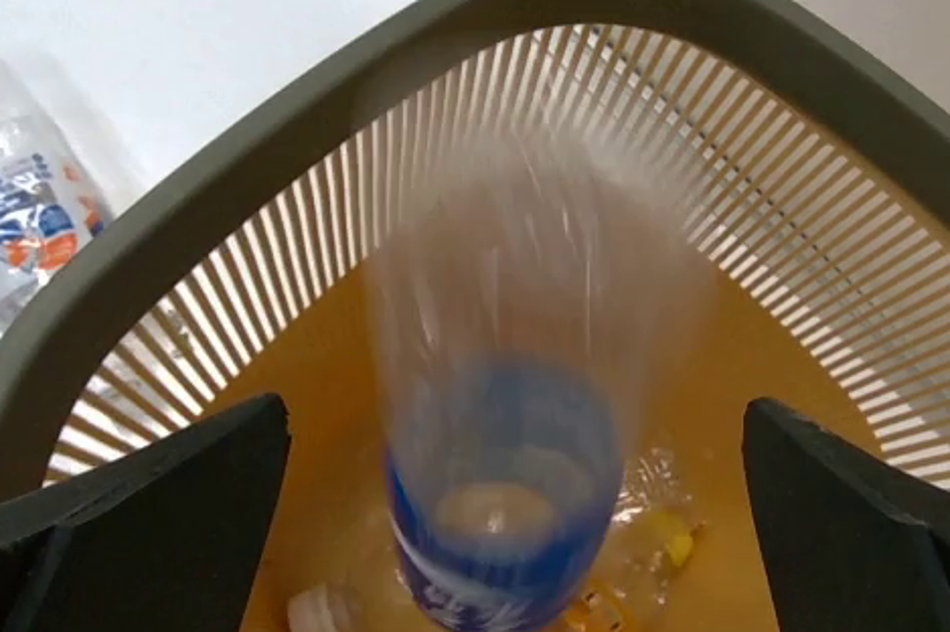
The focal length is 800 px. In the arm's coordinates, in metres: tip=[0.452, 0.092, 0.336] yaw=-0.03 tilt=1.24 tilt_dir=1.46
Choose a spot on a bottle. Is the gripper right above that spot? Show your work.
Bottle: pixel (19, 205)
Where the gripper would land: (399, 543)
Gap right in the picture ≈ -0.203 m
Gap up in the picture ≈ 0.150 m
Picture right, in the arm's axes = (cos(yaw), sin(yaw)) = (cos(-0.03), sin(-0.03)) = (1.000, -0.030)
Picture up, in the arm's axes = (-sin(yaw), cos(yaw)) = (0.030, 1.000)
Move = gap right × picture right + gap up × picture up = -0.203 × (1.000, -0.030) + 0.150 × (0.030, 1.000) = (-0.199, 0.156) m
New position = tip + move = (0.452, 0.092) + (-0.199, 0.156) = (0.253, 0.248) m
Distance to move = √((-0.199)² + 0.156²) = 0.253 m
Lined up (within 0.02 m)? 0.253 ≥ 0.02, so no
